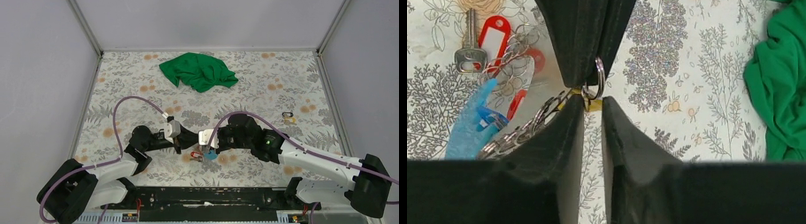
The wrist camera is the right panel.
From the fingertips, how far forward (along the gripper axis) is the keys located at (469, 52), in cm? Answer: about 9.7 centimeters
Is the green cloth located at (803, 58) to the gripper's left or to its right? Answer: right
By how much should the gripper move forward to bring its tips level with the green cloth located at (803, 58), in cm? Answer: about 19.4 centimeters
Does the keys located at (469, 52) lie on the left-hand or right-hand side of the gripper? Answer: left
